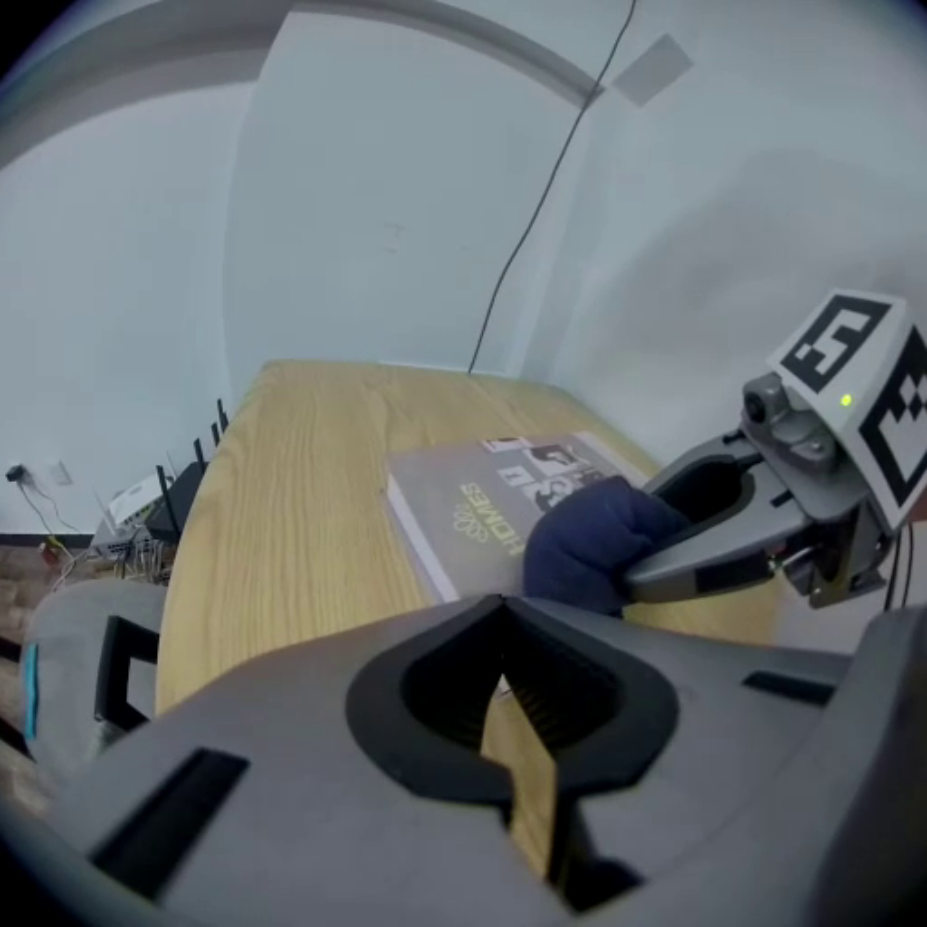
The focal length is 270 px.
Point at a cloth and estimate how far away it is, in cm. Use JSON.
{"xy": [594, 542], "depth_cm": 13.2}
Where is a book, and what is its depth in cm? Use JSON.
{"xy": [482, 500], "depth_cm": 18.9}
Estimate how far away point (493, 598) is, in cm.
10.2
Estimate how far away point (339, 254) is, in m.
0.41
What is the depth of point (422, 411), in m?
0.35
